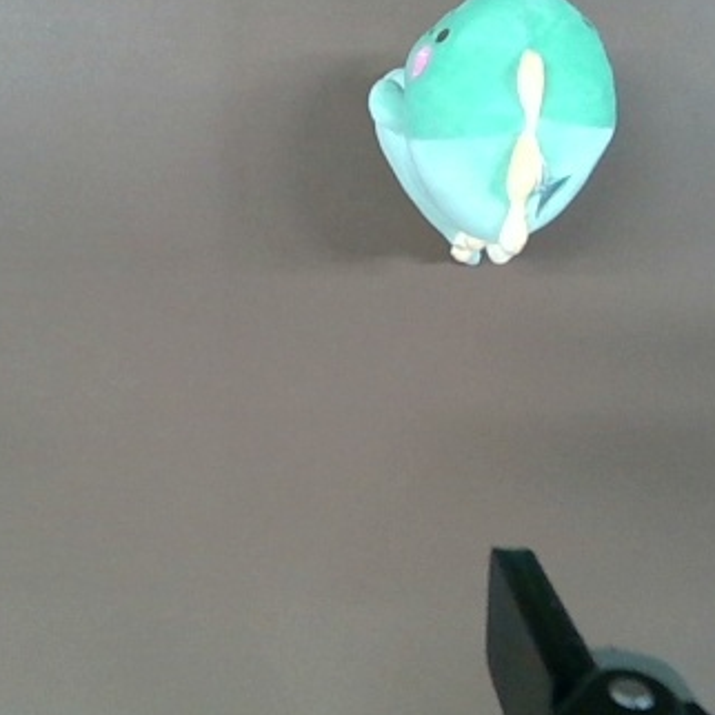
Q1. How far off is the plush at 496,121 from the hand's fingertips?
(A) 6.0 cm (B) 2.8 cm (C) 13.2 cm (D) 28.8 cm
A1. D

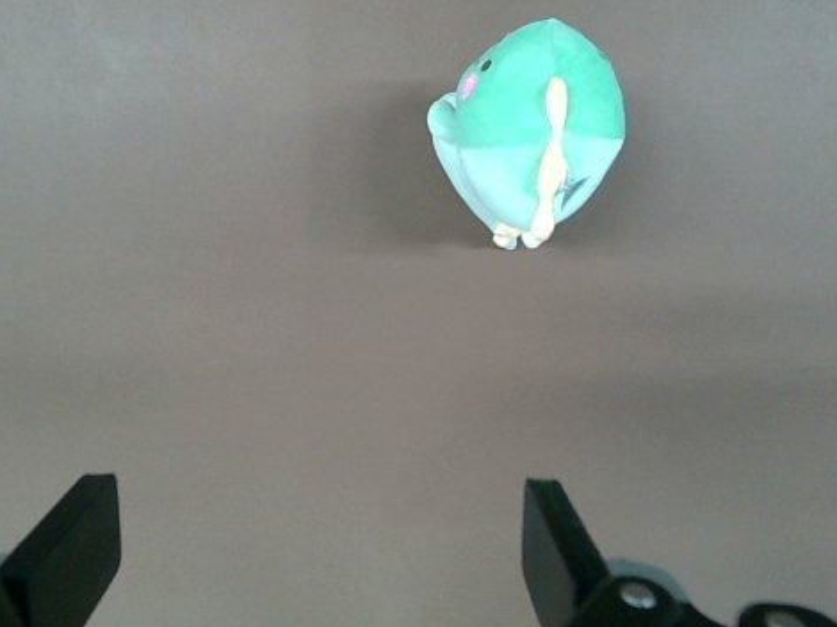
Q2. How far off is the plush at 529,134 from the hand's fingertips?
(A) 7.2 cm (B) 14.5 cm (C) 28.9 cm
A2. C

